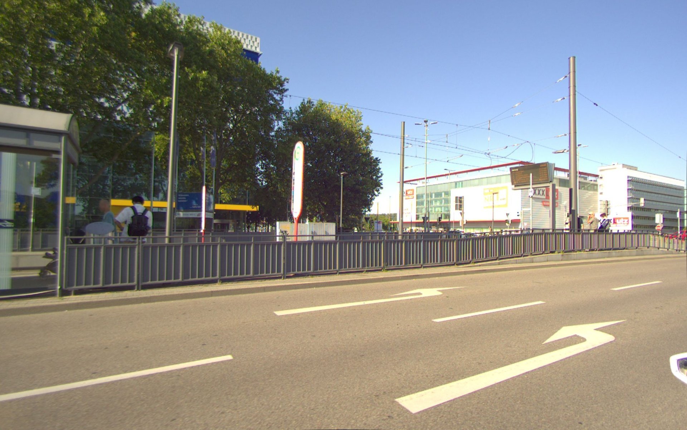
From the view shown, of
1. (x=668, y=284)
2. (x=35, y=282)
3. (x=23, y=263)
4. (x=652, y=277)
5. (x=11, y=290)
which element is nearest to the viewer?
(x=11, y=290)

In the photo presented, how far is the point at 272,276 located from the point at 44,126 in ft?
15.8

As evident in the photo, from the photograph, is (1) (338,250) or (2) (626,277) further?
(2) (626,277)

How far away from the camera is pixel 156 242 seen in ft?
21.6

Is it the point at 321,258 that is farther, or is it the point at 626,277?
the point at 626,277

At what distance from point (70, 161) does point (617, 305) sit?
11.0m

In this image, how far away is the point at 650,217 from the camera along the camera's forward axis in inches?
1855

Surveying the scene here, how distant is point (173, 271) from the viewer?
680cm

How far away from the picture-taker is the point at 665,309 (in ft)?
20.6

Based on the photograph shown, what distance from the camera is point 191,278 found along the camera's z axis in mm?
7043

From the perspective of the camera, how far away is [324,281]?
25.7ft

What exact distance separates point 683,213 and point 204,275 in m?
34.5

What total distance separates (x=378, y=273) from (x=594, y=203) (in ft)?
208

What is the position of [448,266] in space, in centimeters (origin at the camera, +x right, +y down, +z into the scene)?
(300, 138, 1036)

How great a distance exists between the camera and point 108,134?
94.0ft

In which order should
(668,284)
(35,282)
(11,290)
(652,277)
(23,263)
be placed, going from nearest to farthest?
(11,290), (35,282), (668,284), (652,277), (23,263)

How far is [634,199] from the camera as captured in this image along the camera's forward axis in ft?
175

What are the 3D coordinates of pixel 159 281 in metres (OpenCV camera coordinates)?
(-3.54, 1.15, 6.68)

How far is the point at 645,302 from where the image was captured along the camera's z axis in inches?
271

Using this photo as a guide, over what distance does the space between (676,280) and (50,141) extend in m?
15.0

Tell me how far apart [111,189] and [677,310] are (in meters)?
55.9

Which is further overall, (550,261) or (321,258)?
(550,261)

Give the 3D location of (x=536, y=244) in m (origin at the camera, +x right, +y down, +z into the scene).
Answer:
(7.31, 0.98, 13.54)
